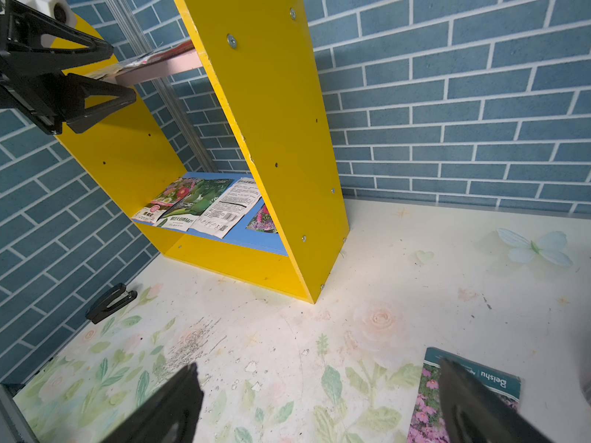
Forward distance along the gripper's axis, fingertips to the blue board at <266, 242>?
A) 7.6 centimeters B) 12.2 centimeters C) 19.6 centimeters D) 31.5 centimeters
D
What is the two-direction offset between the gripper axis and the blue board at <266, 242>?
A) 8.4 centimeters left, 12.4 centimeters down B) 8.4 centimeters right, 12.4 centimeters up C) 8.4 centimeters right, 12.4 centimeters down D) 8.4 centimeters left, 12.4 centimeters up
A
